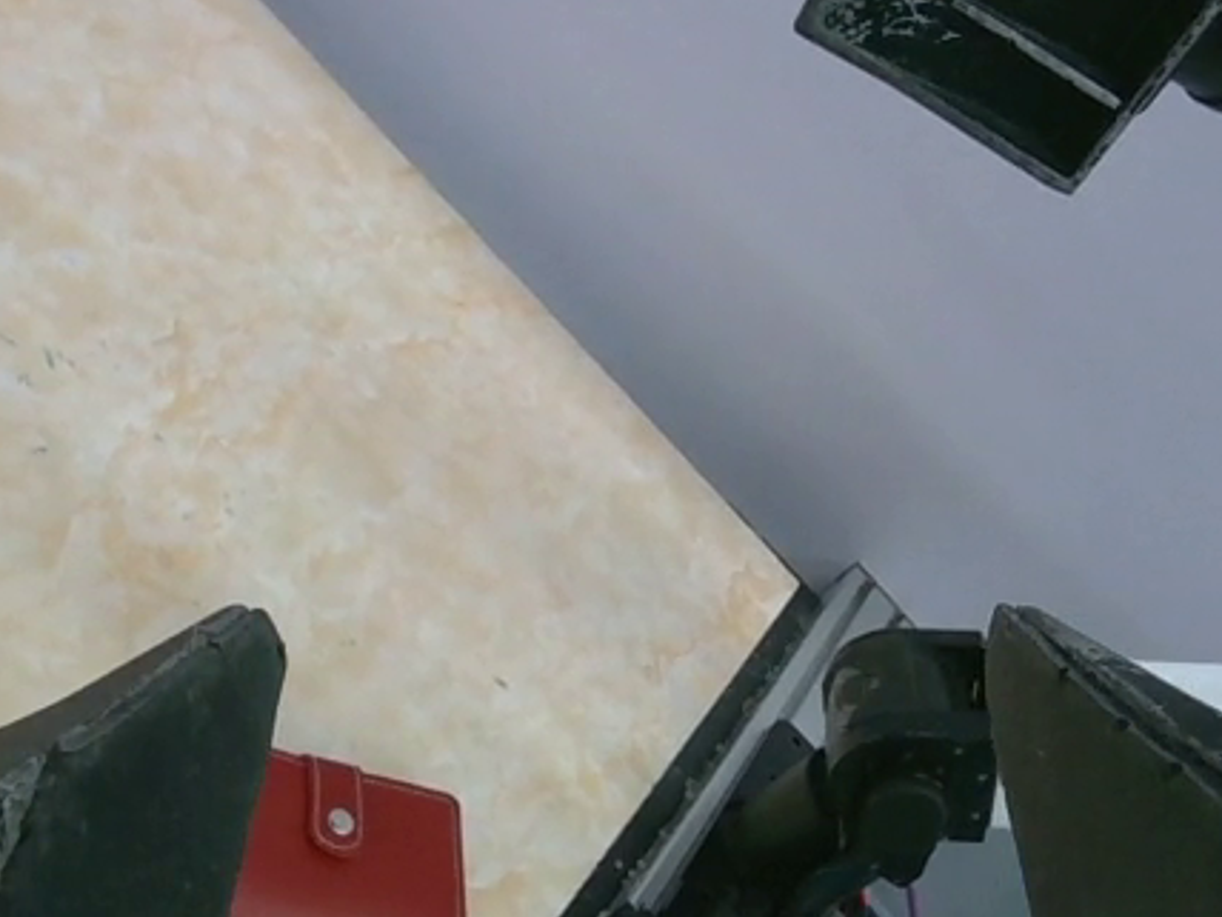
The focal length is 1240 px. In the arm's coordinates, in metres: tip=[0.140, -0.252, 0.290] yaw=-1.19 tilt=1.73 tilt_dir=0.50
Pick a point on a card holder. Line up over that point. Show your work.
Card holder: at (352, 878)
Going straight down, the gripper lands: below the picture
Gap right in the picture: about 0.080 m
Gap up in the picture: about 0.138 m
Picture right, in the arm's axes = (cos(yaw), sin(yaw)) = (cos(-1.19), sin(-1.19)) = (0.372, -0.928)
Picture up, in the arm's axes = (-sin(yaw), cos(yaw)) = (0.928, 0.372)
Move = gap right * picture right + gap up * picture up = 0.080 * (0.372, -0.928) + 0.138 * (0.928, 0.372) = (0.158, -0.023) m
New position = tip + move = (0.140, -0.252) + (0.158, -0.023) = (0.298, -0.275) m
Distance to move = sqrt(0.158^2 + (-0.023)^2) = 0.160 m
Lined up to begin with (within 0.02 m)? 0.160 >= 0.02, so no
